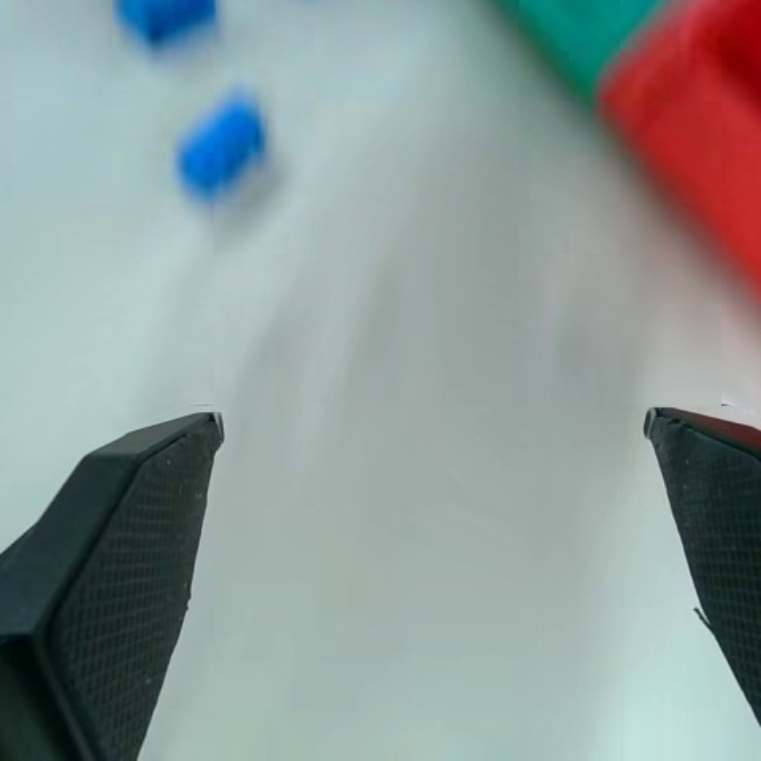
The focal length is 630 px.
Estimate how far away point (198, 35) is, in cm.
21.8
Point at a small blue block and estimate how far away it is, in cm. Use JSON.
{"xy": [224, 146], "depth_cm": 18.9}
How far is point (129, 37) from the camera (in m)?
0.214
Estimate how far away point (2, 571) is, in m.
0.061
